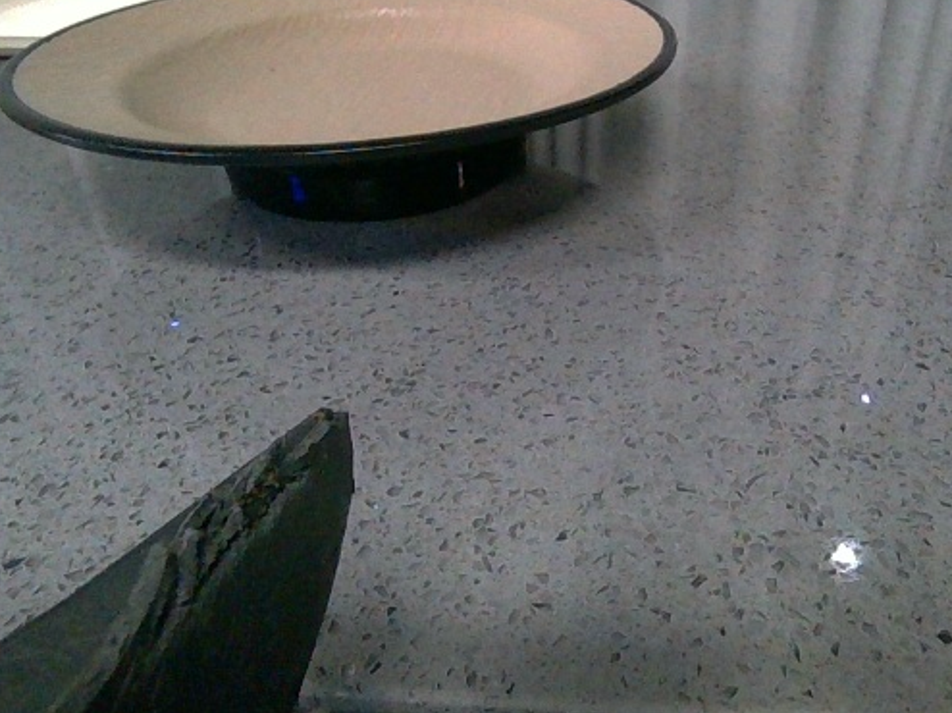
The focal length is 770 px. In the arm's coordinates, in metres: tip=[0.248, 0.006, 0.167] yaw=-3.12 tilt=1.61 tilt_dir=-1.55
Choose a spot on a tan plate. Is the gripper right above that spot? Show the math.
Tan plate: at (374, 64)
Where the gripper would land: (644, 676)
Error right in the picture ≈ -0.104 m
Error up in the picture ≈ 0.261 m
Picture right, in the arm's axes = (cos(yaw), sin(yaw)) = (cos(-3.12), sin(-3.12)) = (-1.000, -0.022)
Picture up, in the arm's axes = (-sin(yaw), cos(yaw)) = (0.022, -1.000)
Move = error right · picture right + error up · picture up = -0.104 · (-1.000, -0.022) + 0.261 · (0.022, -1.000) = (0.110, -0.259) m
New position = tip + move = (0.248, 0.006) + (0.110, -0.259) = (0.358, -0.253) m
Distance to move = √(0.110² + (-0.259)²) = 0.281 m
Lined up (within 0.02 m)? 0.281 ≥ 0.02, so no
